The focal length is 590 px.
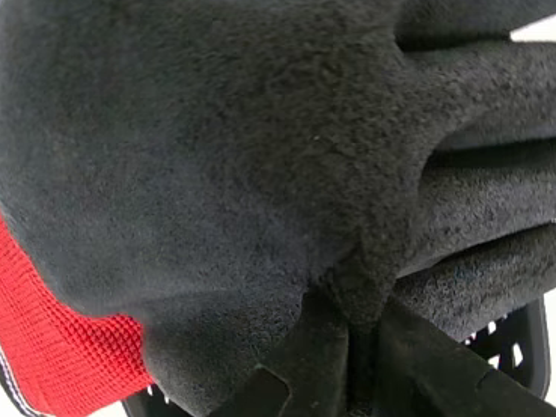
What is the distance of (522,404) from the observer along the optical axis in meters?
0.063

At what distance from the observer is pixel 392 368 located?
80 millimetres

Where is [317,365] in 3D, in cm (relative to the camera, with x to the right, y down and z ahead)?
(0.5, 1.9, 7.3)

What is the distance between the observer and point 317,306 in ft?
0.309

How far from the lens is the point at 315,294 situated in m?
0.103

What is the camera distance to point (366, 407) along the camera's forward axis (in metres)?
0.095

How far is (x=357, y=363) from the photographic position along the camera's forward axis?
9.5 centimetres

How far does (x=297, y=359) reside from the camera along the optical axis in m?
0.074

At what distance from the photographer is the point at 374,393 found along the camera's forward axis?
0.305 feet

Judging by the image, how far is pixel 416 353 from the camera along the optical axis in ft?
0.250
